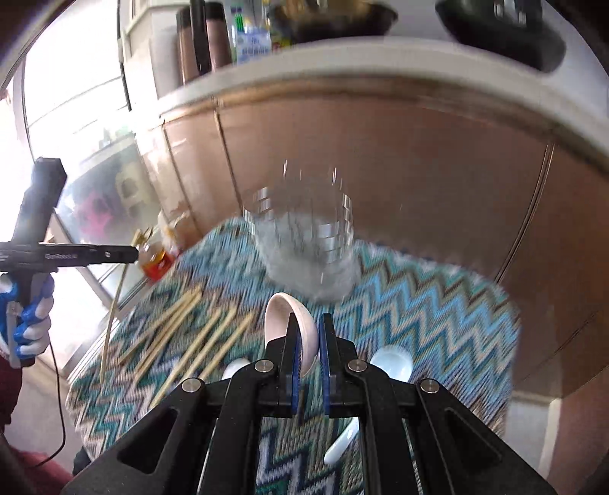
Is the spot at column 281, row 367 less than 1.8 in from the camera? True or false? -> False
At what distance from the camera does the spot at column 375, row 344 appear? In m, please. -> 0.274
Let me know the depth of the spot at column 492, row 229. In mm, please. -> 273
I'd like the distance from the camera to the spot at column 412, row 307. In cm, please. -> 30.0
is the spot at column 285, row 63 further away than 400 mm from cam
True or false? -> False
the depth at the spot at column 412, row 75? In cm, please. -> 19.9
